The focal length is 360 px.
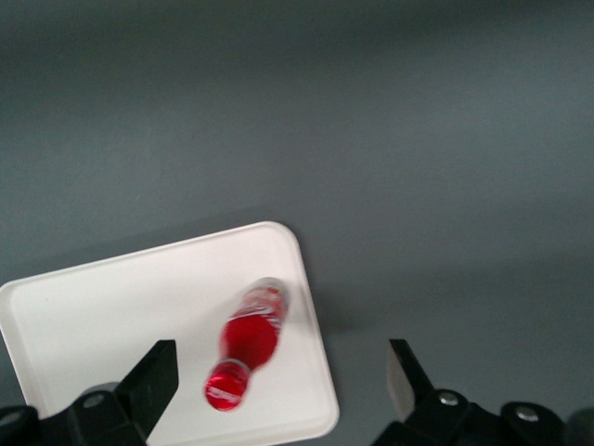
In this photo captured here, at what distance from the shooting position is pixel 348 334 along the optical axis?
1.351 ft

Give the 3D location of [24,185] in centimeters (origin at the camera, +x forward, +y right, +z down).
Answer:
(40.9, -32.0, -4.4)

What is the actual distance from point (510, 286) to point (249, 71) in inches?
14.60

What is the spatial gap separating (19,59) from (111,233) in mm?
214

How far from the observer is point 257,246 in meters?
0.402

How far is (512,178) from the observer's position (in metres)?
0.381

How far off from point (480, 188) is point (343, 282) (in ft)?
0.590

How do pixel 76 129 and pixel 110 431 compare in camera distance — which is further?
pixel 76 129

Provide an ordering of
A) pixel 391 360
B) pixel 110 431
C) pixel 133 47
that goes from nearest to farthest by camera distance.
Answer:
1. pixel 110 431
2. pixel 391 360
3. pixel 133 47

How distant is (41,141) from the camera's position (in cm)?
40.1

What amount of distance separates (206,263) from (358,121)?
0.231 meters

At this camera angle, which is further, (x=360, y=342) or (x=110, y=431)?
(x=360, y=342)

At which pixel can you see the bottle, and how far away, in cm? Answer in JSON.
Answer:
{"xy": [250, 342], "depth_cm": 27.0}

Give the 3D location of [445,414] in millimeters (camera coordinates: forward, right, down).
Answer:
(87, 36, 47)

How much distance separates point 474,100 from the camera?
0.373 meters

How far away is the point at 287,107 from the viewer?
383mm

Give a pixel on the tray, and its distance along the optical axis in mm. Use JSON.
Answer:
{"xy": [111, 317], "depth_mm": 422}

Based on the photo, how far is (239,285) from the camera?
0.409 metres

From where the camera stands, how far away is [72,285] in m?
0.420
